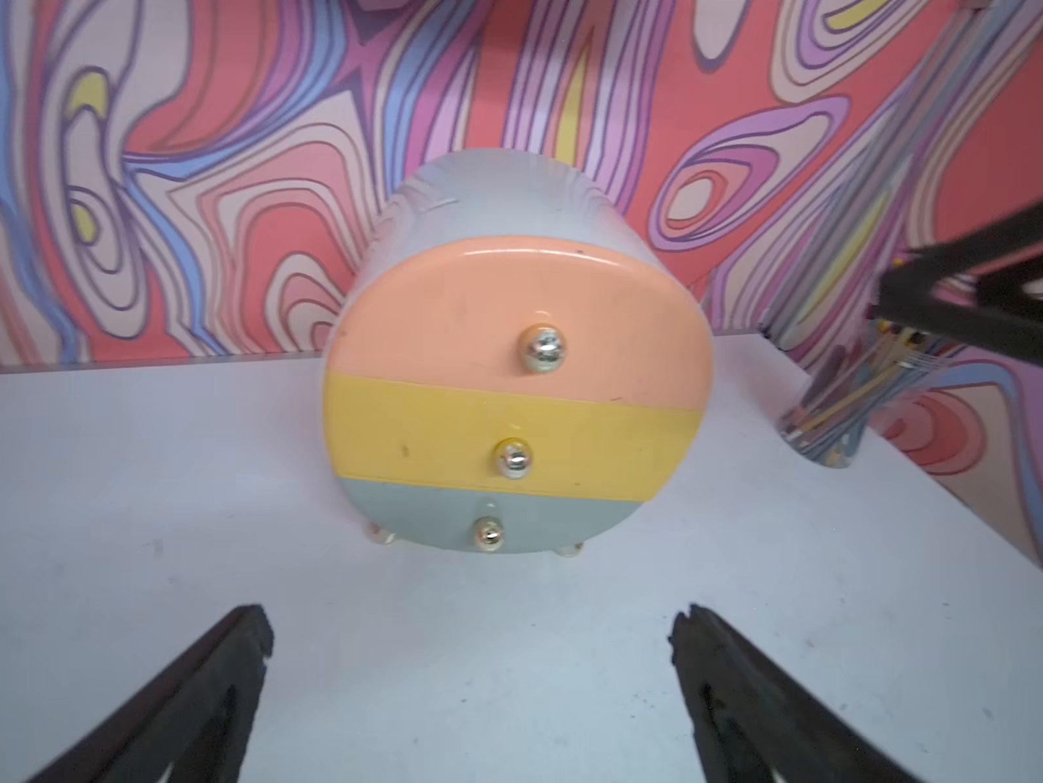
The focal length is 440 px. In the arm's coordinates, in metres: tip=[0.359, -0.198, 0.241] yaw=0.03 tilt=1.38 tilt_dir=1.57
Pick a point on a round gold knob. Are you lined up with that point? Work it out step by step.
Round gold knob: at (545, 348)
Where the gripper would land if lowered straight down: below the image
Offset right in the image ≈ 0.033 m
Offset up in the image ≈ 0.113 m
Image right, in the arm's axes = (cos(yaw), sin(yaw)) = (cos(0.03), sin(0.03)) = (1.000, 0.030)
Image up, in the arm's axes = (-sin(yaw), cos(yaw)) = (-0.030, 1.000)
Move = offset right * image right + offset up * image up = 0.033 * (1.000, 0.030) + 0.113 * (-0.030, 1.000) = (0.030, 0.114) m
Target = tip + move = (0.359, -0.198) + (0.030, 0.114) = (0.389, -0.084) m
Distance to move = sqrt(0.030^2 + 0.114^2) = 0.118 m
Lined up (within 0.02 m)? 0.118 >= 0.02, so no
